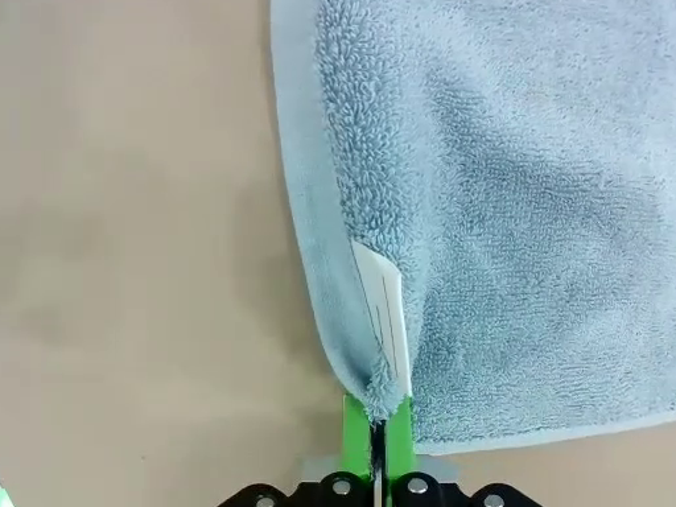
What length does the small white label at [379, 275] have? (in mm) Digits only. 40
